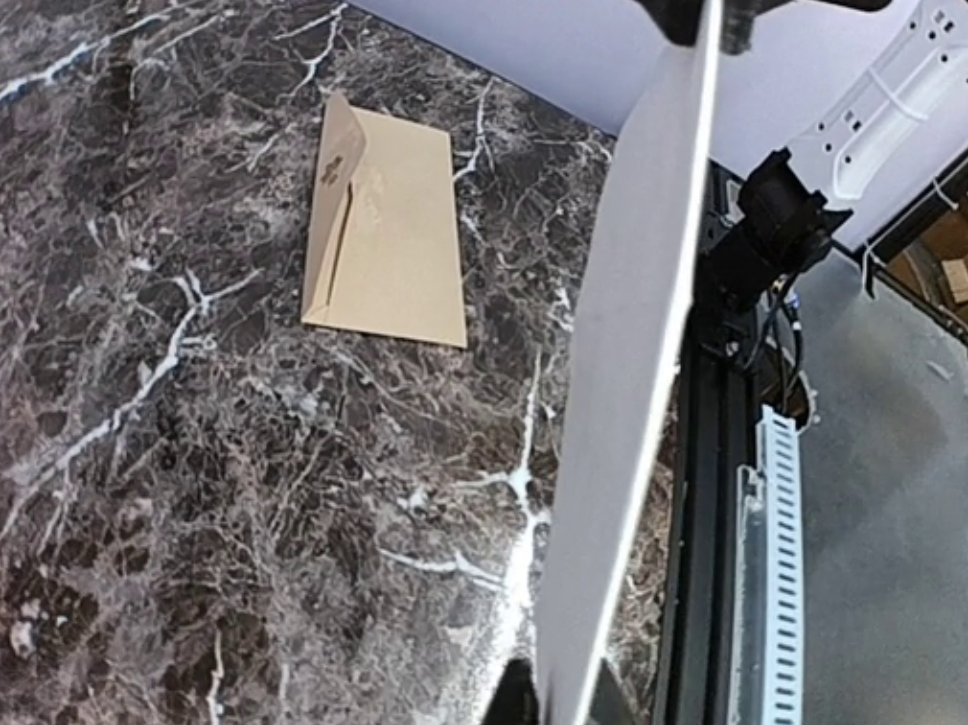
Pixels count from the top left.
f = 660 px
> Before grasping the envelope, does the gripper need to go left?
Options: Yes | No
Yes
